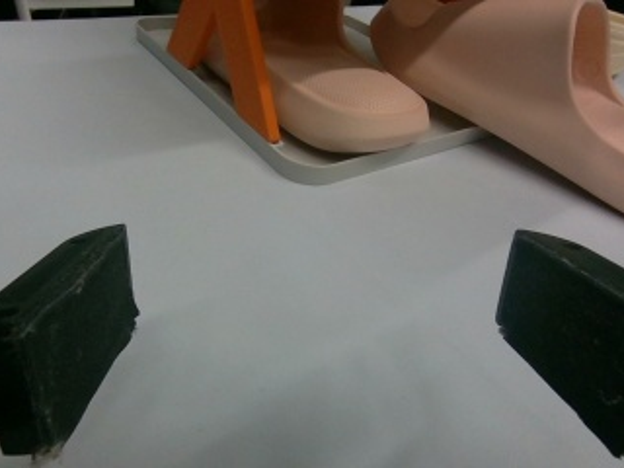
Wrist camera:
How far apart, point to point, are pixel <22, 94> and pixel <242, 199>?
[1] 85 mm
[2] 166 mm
2
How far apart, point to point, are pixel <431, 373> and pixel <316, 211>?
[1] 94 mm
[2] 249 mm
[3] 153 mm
1
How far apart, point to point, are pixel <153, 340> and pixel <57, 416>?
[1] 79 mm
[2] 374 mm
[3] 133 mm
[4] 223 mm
1
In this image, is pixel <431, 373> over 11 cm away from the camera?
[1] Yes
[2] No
1
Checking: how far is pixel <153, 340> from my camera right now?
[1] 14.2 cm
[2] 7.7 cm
1
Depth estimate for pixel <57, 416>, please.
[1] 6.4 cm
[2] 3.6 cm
1
